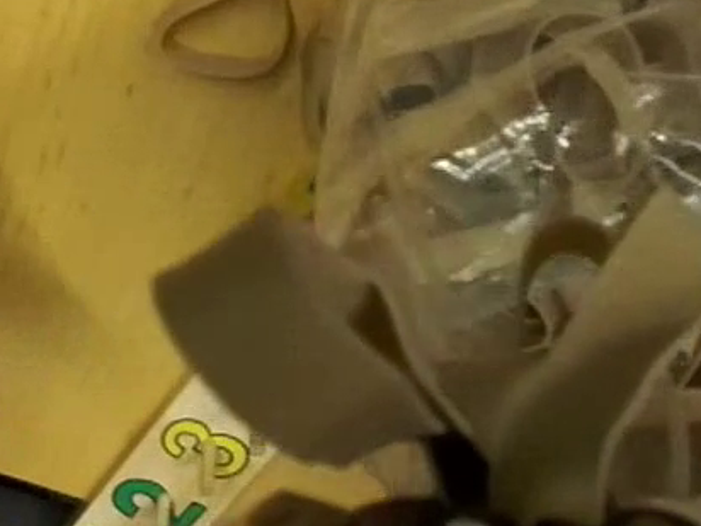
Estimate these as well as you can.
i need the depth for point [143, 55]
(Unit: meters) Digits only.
0.463
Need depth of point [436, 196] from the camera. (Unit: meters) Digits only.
0.250
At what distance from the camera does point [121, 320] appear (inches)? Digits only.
20.7
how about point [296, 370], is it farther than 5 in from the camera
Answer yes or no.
yes
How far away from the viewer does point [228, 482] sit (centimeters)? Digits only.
56.2
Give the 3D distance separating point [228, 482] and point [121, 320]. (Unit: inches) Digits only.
3.7
